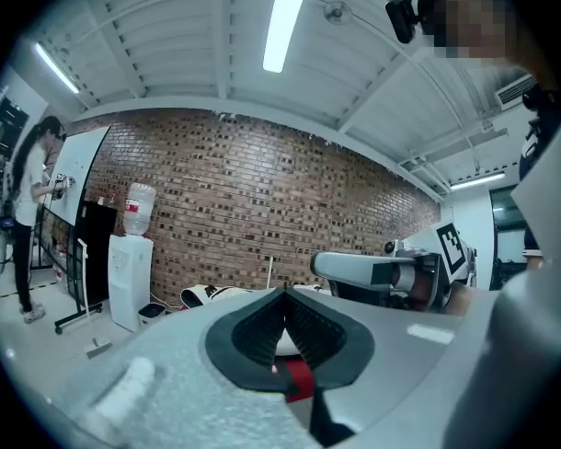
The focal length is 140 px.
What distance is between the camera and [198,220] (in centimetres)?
120.9

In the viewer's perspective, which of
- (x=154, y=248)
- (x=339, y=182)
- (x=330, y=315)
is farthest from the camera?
(x=339, y=182)

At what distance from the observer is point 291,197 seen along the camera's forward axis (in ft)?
4.654

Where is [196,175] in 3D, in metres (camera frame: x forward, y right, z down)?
(1.222, -0.842, -0.488)

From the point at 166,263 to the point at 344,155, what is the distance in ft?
7.829

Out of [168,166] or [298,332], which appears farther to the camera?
[168,166]

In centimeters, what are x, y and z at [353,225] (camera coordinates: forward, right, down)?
(157.0, 88.5, 2.0)

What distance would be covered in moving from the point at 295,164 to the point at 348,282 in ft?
4.993

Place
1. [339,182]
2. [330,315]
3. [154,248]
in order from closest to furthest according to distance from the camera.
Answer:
[330,315] → [154,248] → [339,182]

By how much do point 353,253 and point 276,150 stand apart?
1497mm

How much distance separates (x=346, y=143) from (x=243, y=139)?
4.455ft

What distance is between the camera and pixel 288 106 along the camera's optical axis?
5.009ft

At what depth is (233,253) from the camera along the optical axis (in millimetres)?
1268

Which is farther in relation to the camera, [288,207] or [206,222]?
[288,207]

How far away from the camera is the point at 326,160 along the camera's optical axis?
5.062ft

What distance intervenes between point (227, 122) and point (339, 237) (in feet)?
6.054

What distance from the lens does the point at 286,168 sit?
56.07 inches

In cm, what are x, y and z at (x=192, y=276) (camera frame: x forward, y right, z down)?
(116.4, -83.7, 50.2)

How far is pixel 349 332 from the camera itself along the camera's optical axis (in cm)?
4.8

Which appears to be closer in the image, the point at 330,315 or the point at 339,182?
the point at 330,315

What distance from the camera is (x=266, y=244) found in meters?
1.340

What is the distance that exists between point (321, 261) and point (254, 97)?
2192 millimetres

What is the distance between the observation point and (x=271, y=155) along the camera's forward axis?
1.398m
